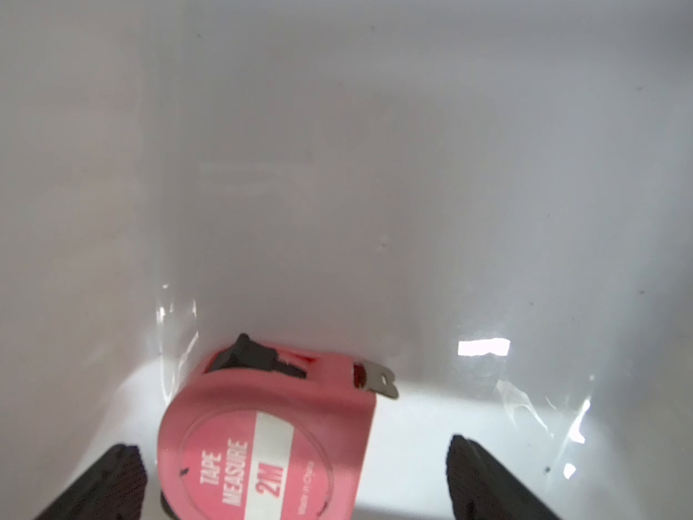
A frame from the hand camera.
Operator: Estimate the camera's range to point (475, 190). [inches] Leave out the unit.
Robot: 4
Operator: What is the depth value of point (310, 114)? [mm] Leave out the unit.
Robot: 92
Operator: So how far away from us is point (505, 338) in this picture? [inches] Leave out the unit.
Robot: 4
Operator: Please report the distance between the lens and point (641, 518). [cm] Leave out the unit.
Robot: 11
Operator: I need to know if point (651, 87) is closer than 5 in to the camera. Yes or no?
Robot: Yes
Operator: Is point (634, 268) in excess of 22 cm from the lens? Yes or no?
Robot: No
